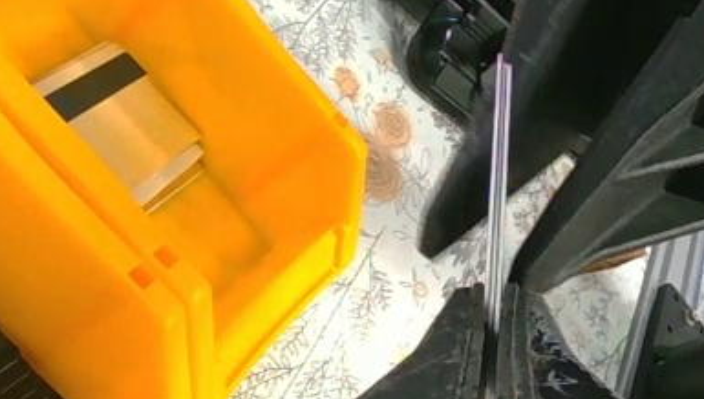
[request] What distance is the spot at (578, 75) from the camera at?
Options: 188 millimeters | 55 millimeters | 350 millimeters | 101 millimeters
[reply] 188 millimeters
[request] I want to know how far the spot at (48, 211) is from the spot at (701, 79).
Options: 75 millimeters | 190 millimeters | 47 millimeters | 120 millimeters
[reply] 190 millimeters
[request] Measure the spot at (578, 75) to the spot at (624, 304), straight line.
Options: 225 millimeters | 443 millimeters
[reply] 443 millimeters
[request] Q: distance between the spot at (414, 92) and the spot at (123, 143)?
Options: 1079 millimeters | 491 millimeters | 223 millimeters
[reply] 223 millimeters
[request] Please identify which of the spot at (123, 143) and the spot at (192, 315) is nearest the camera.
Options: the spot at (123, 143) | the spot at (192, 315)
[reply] the spot at (192, 315)
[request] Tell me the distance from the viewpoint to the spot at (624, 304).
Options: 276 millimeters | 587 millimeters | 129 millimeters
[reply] 587 millimeters
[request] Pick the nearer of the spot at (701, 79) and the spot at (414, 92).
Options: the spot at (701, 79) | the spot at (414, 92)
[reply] the spot at (701, 79)
